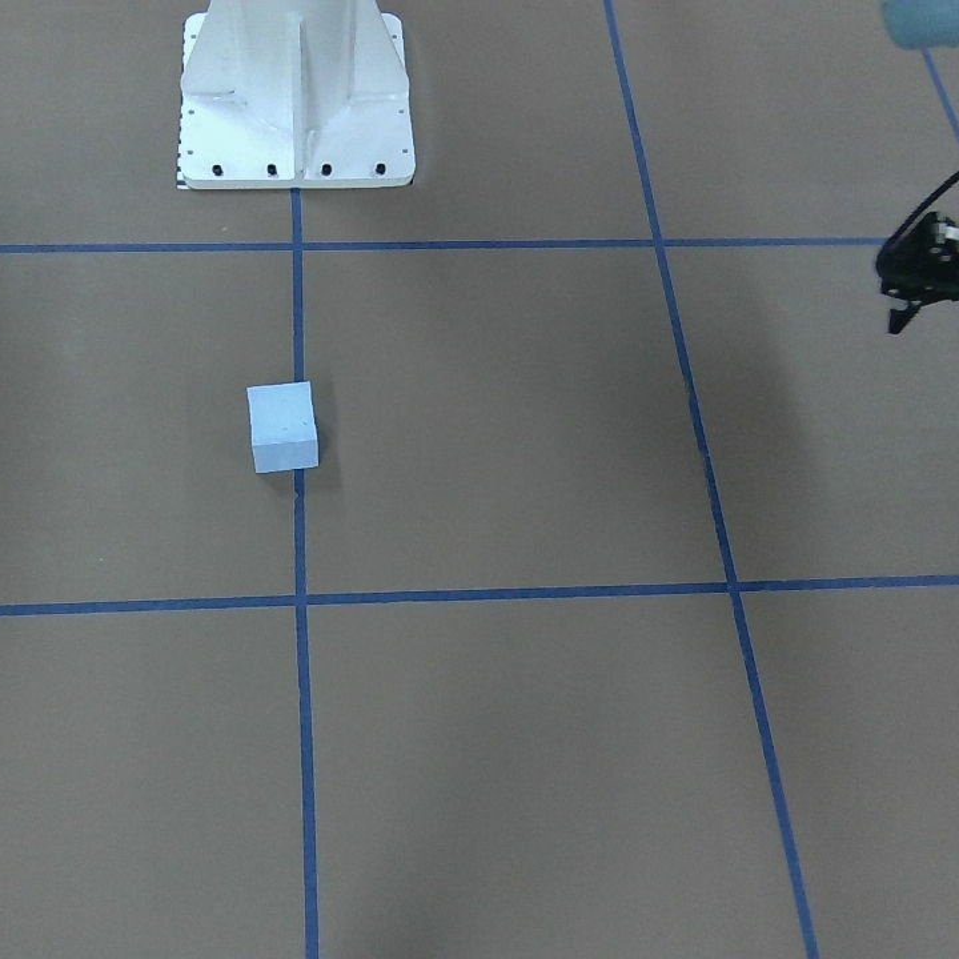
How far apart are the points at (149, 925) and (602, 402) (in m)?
0.630
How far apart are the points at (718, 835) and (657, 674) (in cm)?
13.8
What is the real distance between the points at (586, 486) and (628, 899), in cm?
36.5
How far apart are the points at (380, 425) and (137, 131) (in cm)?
46.9
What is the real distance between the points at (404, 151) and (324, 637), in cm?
56.6
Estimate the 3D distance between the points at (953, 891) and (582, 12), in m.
1.046
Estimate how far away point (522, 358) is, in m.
0.955
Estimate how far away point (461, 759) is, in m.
0.781
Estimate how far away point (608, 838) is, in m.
0.760
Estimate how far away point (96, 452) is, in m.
0.884
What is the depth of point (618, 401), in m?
0.935
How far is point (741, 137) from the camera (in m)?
1.090
